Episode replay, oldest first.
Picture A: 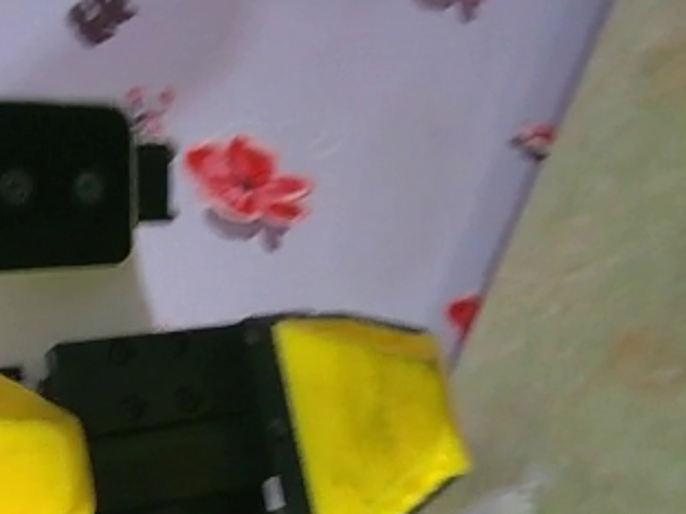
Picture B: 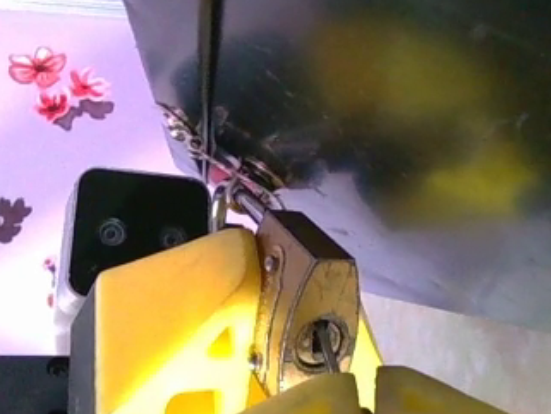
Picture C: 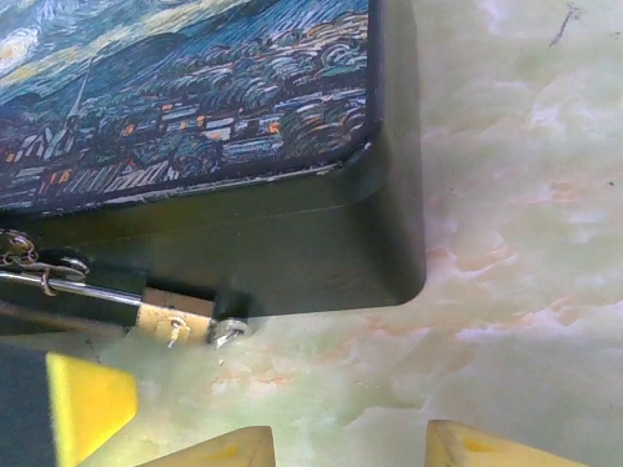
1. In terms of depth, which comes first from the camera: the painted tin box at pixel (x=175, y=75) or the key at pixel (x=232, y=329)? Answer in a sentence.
Between the painted tin box at pixel (x=175, y=75) and the key at pixel (x=232, y=329), the one that comes first in depth is the painted tin box.
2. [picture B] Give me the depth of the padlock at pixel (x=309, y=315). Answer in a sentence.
The camera is separated from the padlock at pixel (x=309, y=315) by 10.8 centimeters.
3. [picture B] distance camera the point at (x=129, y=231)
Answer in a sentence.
The point at (x=129, y=231) appears at a camera distance of 21.0 centimeters.
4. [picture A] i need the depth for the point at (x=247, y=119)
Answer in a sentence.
Relative to the camera, the point at (x=247, y=119) sits at a depth of 77.8 centimeters.
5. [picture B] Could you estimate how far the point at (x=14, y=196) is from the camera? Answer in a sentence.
In camera coordinates, the point at (x=14, y=196) has a depth of 85.1 centimeters.
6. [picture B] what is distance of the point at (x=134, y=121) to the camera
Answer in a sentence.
The point at (x=134, y=121) appears at a camera distance of 88.7 centimeters.
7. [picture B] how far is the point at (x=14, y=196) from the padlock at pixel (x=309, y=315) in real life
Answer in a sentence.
In the real scene, the padlock at pixel (x=309, y=315) and the point at (x=14, y=196) are separated by 80.9 centimeters, point to point.
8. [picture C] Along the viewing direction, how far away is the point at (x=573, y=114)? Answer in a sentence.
The camera is separated from the point at (x=573, y=114) by 19.9 centimeters.
